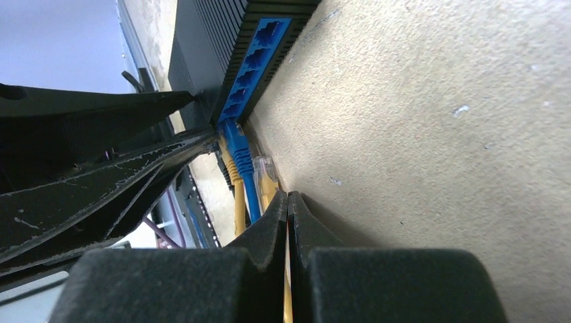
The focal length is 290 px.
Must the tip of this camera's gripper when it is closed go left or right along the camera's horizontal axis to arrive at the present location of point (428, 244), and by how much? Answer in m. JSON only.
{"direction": "right", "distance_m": 0.045}

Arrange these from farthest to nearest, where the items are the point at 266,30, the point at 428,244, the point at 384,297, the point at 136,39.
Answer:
the point at 136,39
the point at 266,30
the point at 428,244
the point at 384,297

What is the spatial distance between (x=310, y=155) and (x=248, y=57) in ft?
0.164

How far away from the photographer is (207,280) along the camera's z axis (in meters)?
0.031

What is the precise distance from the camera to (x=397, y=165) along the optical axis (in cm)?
9.3

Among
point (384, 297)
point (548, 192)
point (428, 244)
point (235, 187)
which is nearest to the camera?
point (384, 297)

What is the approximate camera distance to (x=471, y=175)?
0.074 metres

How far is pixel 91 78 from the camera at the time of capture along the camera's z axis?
2.130 feet

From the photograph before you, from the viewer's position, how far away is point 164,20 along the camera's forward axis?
0.971ft

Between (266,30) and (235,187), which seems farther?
(235,187)

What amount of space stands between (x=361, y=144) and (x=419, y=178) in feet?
0.080

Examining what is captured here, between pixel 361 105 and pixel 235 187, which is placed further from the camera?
pixel 235 187

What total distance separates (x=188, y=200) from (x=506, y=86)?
0.398m

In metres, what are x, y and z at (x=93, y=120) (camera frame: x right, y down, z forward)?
(-0.094, -0.021, 0.138)

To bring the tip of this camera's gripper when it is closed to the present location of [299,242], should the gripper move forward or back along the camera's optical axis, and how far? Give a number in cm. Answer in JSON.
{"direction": "back", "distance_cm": 6.7}

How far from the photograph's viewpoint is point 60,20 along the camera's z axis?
0.530 metres

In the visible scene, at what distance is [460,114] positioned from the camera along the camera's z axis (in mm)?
73

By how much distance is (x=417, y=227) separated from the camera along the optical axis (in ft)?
0.303

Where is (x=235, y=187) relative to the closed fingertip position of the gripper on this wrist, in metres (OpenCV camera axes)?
(-0.032, -0.013, 0.029)

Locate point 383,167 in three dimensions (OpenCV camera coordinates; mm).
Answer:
(31, 1, 98)

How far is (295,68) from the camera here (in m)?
0.126

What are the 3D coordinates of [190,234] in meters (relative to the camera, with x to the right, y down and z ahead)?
(-0.157, 0.108, 0.455)

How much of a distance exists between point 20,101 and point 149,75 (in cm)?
37.5

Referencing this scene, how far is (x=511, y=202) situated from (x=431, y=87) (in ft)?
0.111

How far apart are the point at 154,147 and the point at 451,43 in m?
0.130

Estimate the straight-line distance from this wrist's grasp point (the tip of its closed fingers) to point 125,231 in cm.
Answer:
9.2
